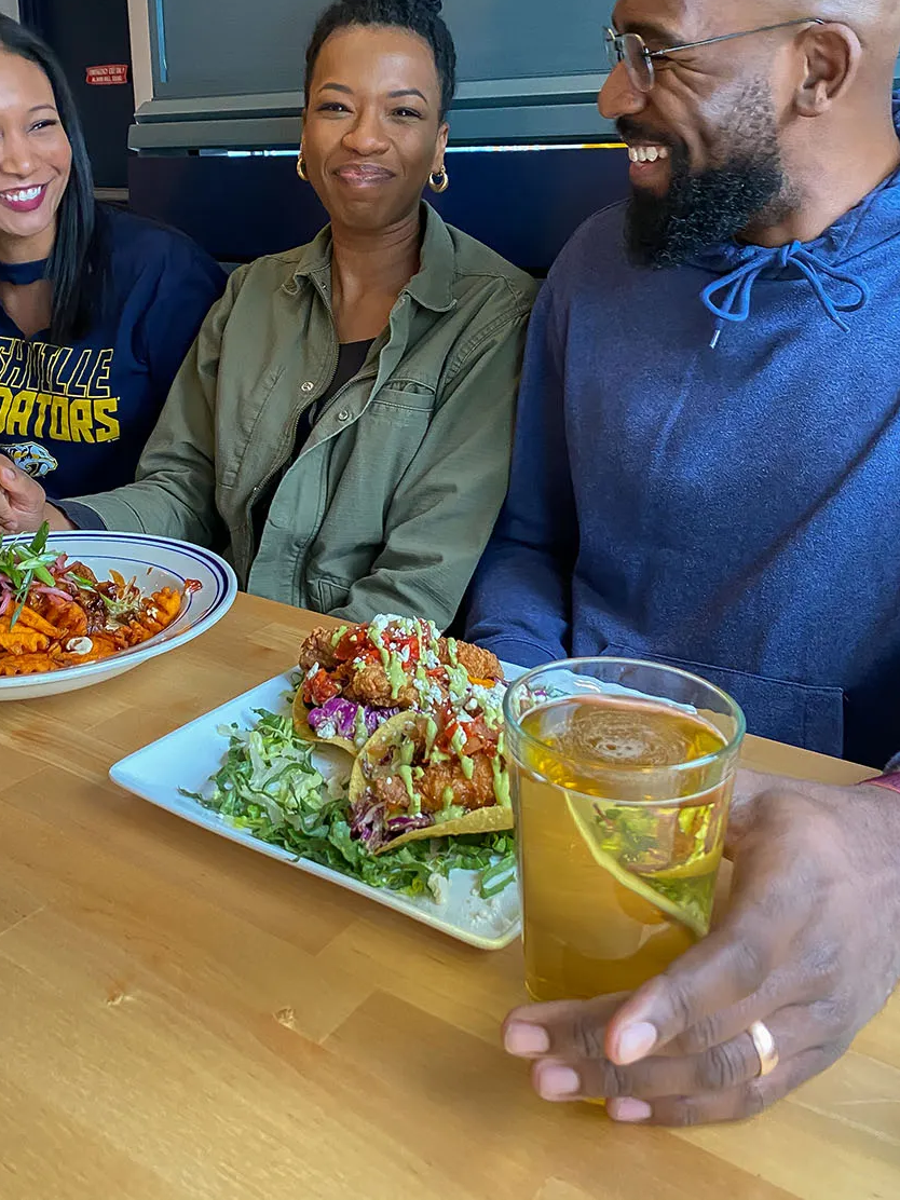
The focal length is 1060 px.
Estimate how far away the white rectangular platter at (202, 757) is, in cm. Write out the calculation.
Edge pixels: (126, 757), (514, 940)
Real size ≈ 31.1 cm
Size in pixels = √((514 - 126)² + (940 - 757)²) = 429 px
Depth = focal length · real size / size in pixels = 1060 · 31.1 / 429 = 76.8 cm
